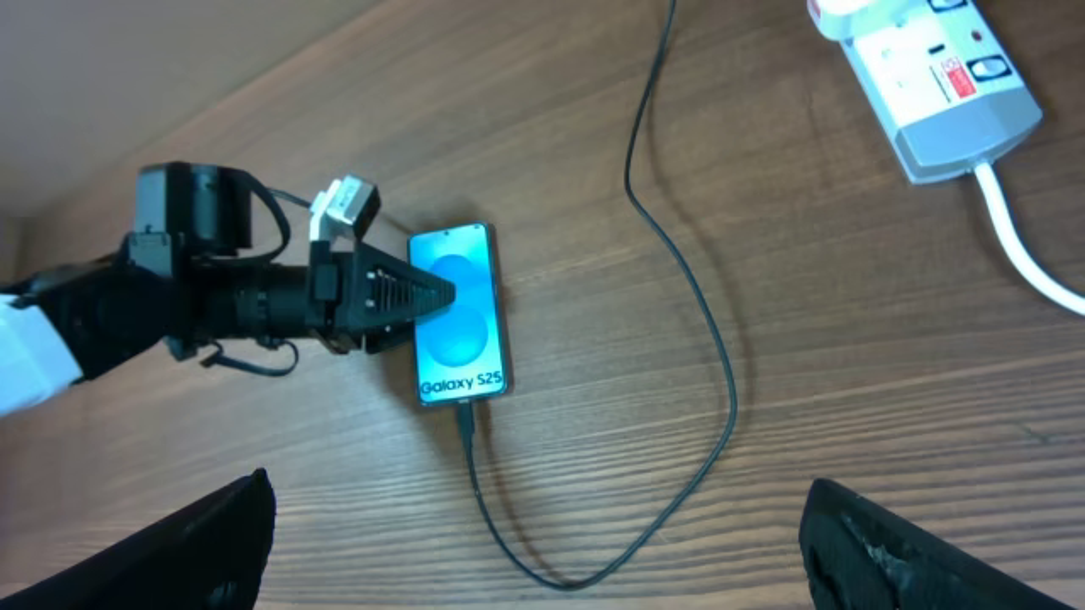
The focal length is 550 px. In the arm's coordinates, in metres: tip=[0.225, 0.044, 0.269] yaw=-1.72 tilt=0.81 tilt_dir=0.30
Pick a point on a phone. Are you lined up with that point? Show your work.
Phone: pixel (461, 361)
Going straight down, the gripper lands at: (725, 474)
Gap right in the picture ≈ -0.185 m
Gap up in the picture ≈ 0.081 m
Picture right, in the arm's axes = (cos(yaw), sin(yaw)) = (cos(-1.72), sin(-1.72)) = (-0.149, -0.989)
Picture up, in the arm's axes = (-sin(yaw), cos(yaw)) = (0.989, -0.149)
Move = gap right · picture right + gap up · picture up = -0.185 · (-0.149, -0.989) + 0.081 · (0.989, -0.149) = (0.108, 0.171) m
New position = tip + move = (0.225, 0.044) + (0.108, 0.171) = (0.333, 0.215) m
Distance to move = √(0.108² + 0.171²) = 0.202 m
Lined up (within 0.02 m)? 0.202 ≥ 0.02, so no
